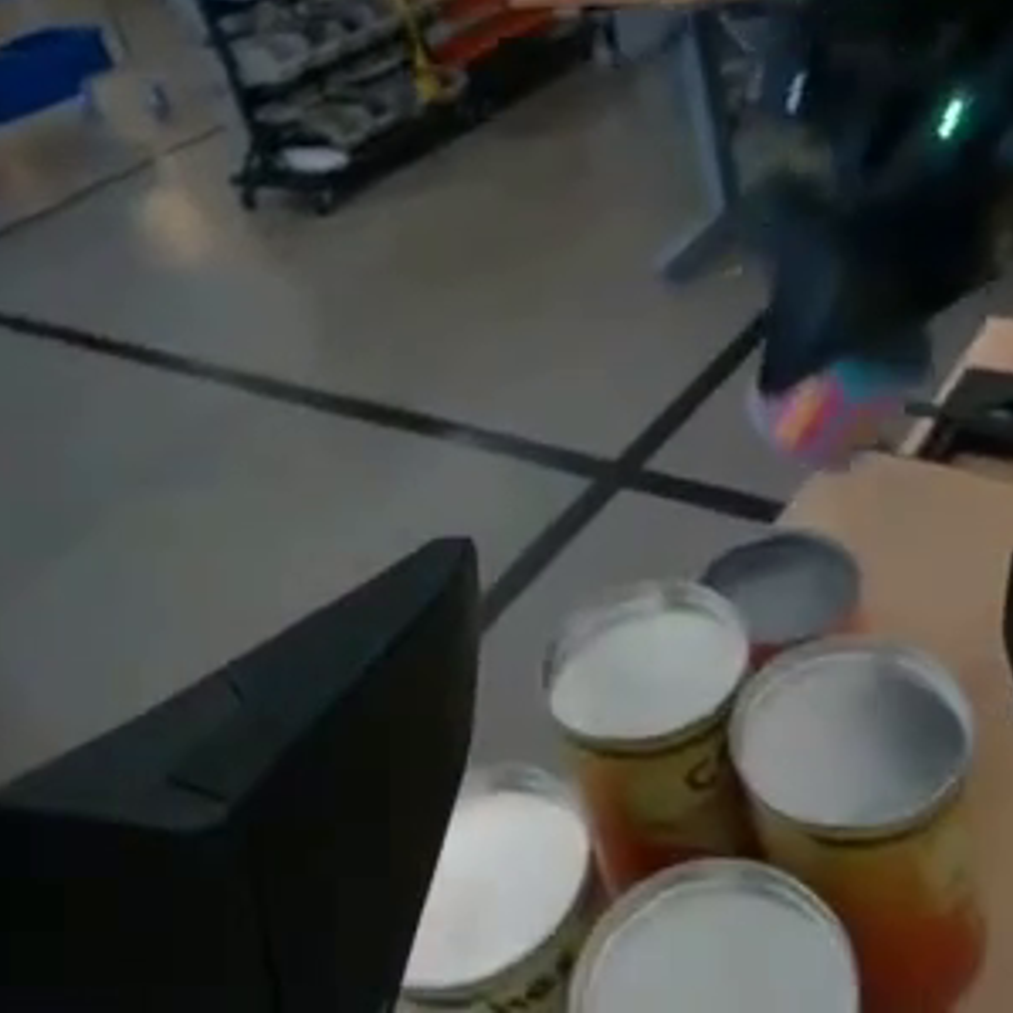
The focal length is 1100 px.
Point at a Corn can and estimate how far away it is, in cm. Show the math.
Pixel: (716, 943)
Edge pixels: (594, 936), (845, 936)
Span in pixels = 845 - 594 = 251 px
True span ≈ 6.1 cm
Distance = focal length × true span / span in pixels = 1100 × 6.1 / 251 = 26.7 cm
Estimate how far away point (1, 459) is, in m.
2.85
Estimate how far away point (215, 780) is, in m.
0.06
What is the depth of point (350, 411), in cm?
273.8
